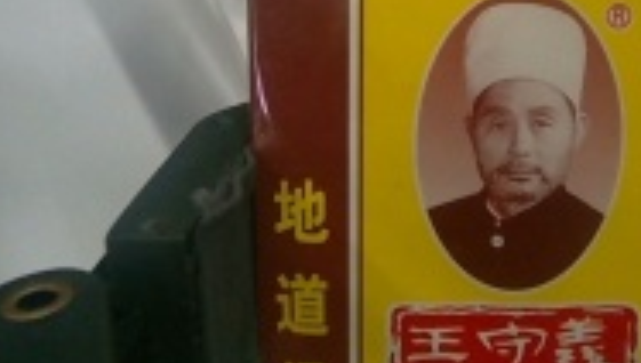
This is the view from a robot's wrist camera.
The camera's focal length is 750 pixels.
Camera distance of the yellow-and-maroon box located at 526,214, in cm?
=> 7.7 cm
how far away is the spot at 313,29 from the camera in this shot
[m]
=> 0.076 m
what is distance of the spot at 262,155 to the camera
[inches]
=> 3.2 in
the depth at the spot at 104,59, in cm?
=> 33.1 cm
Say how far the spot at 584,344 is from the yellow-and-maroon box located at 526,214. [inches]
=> 0.6 in
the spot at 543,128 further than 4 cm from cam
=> yes
